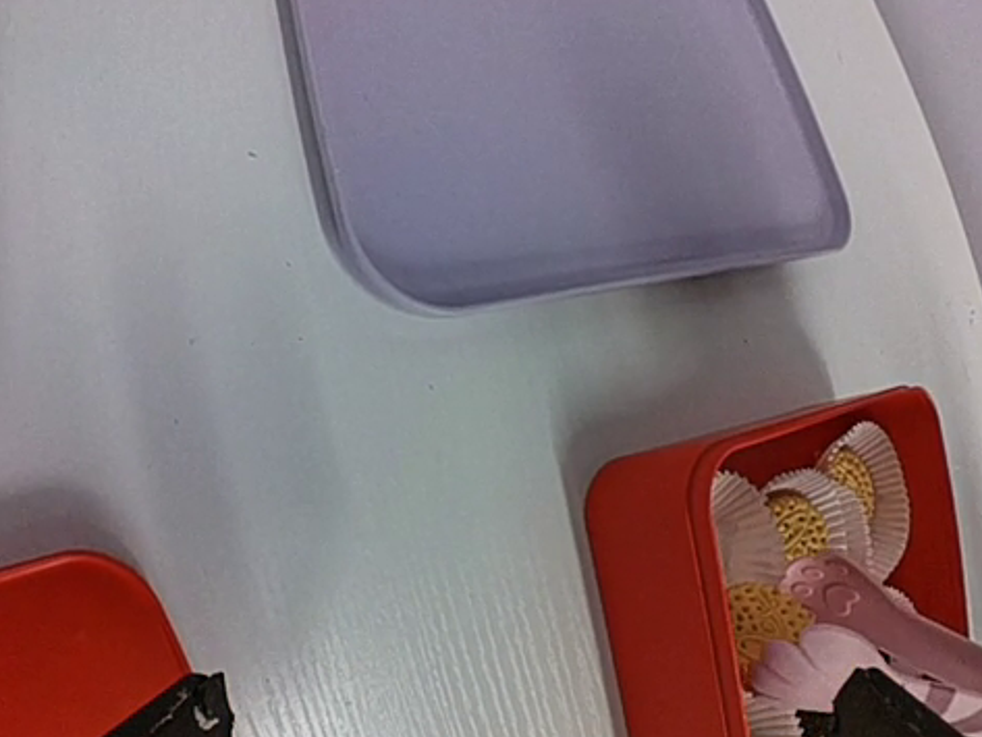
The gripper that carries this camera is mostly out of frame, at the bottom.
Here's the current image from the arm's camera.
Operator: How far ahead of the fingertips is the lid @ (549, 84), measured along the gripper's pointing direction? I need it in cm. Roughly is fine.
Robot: 25 cm.
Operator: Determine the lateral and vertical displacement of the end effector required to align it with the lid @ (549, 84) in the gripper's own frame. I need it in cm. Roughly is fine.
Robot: Right by 1 cm / up by 7 cm.
